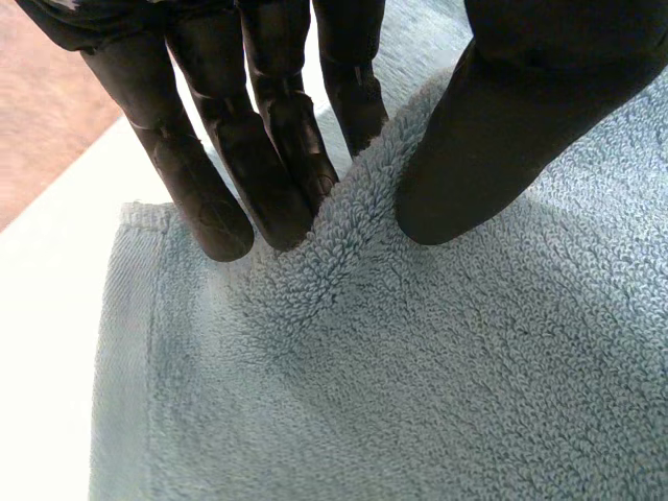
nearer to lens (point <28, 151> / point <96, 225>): point <96, 225>
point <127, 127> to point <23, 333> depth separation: 6.4 in
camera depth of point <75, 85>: 19.8 in
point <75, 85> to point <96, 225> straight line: 8.8 in
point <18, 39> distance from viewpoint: 18.0 in
